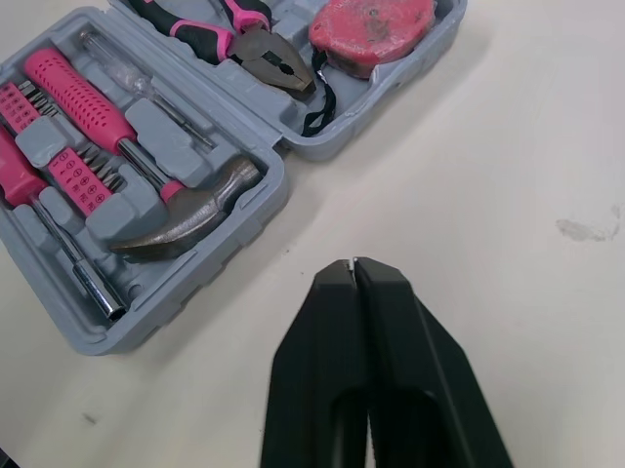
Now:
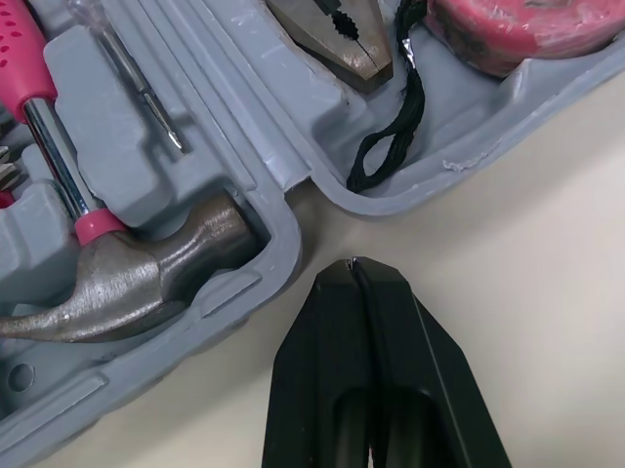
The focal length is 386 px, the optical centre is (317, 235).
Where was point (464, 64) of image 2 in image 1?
[351, 76]
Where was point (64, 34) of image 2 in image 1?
[135, 104]
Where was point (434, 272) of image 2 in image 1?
[360, 177]
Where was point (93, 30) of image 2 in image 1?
[150, 99]
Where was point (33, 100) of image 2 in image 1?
[122, 140]
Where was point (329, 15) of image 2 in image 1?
[277, 66]
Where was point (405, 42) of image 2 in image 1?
[319, 72]
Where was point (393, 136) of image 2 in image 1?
[323, 114]
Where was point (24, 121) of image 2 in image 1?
[118, 152]
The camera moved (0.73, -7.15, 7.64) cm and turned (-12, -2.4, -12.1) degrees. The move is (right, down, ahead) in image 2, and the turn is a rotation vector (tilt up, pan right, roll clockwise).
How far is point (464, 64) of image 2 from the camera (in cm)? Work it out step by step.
Same point in image 1: (351, 76)
Lens distortion: small
With the camera's turn undone = (351, 76) rotated by (12, 2.4, 12.1) degrees = (418, -16)
Disparity in y = -16 − 64 = -80 px
Pixels from centre = -16 − 235 = -251 px
Depth = (focal length × move down − pixels from centre × move ahead) ÷ disparity = (386 × (-7.15) − (-251) × 7.64) ÷ (-80) = (-2759.9 − (-1917.64)) ÷ (-80) = -842.26 ÷ (-80) = 10.5 cm
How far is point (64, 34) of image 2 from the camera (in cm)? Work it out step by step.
Same point in image 1: (135, 104)
Lens distortion: small
With the camera's turn undone = (135, 104) rotated by (12, 2.4, 12.1) degrees = (178, -29)
Disparity in x = 178 − 64 = 114 px
Pixels from centre = 178 − 317 = -139 px
Depth = (focal length × move right − pixels from centre × move ahead) ÷ disparity = (386 × 0.73 − (-139) × 7.64) ÷ 114 = (281.78 − (-1061.96)) ÷ 114 = 1343.74 ÷ 114 = 11.8 cm
